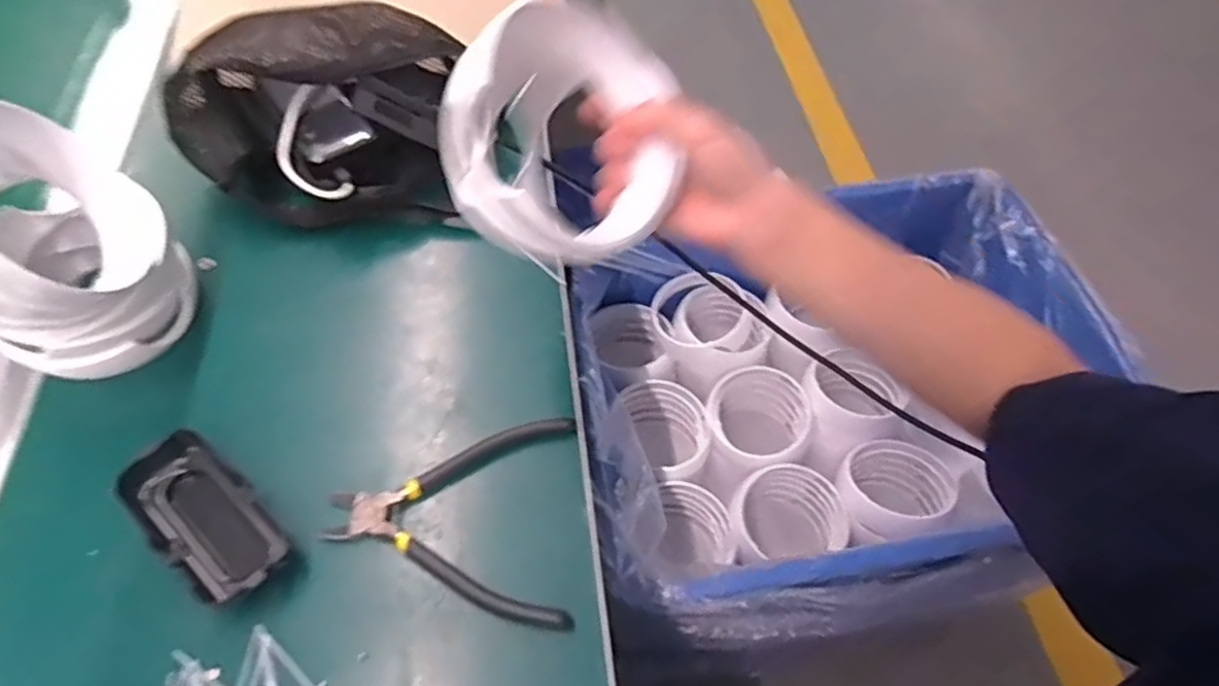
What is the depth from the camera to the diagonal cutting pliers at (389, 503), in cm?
39.4
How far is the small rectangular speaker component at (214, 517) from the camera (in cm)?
38.3
